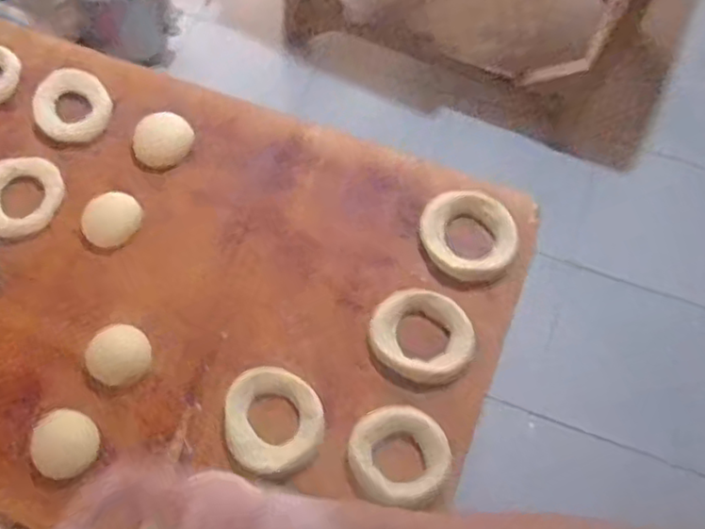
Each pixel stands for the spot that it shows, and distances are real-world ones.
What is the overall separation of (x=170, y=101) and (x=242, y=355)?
0.911 ft

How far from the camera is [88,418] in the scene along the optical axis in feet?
1.693

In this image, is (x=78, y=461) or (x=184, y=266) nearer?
(x=78, y=461)

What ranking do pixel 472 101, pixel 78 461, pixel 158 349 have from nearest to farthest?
pixel 78 461
pixel 158 349
pixel 472 101

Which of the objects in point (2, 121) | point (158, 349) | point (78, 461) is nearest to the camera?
point (78, 461)

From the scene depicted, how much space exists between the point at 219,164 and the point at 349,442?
0.296 metres

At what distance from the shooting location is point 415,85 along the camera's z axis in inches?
73.53

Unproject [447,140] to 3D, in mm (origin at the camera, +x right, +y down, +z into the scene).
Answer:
(260, -352, 1917)

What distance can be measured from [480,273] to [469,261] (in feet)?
0.046

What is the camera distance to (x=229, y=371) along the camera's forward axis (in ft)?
1.781

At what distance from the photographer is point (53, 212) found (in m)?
0.598

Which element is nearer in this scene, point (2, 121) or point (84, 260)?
point (84, 260)

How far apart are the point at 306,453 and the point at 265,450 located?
3.3 cm

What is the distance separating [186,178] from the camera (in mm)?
623

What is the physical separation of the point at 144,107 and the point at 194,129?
0.060 m

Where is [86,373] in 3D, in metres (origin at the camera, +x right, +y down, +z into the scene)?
(-0.229, 0.093, 0.535)

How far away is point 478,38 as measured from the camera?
2078mm

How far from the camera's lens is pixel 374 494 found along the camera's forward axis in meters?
0.490

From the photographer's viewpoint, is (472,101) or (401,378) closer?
(401,378)

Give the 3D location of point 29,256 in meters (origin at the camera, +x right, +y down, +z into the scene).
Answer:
(-0.299, -0.008, 0.576)

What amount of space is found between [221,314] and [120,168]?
0.185 metres

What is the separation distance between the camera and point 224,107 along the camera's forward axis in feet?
2.134

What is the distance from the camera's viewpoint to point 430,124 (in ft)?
6.273
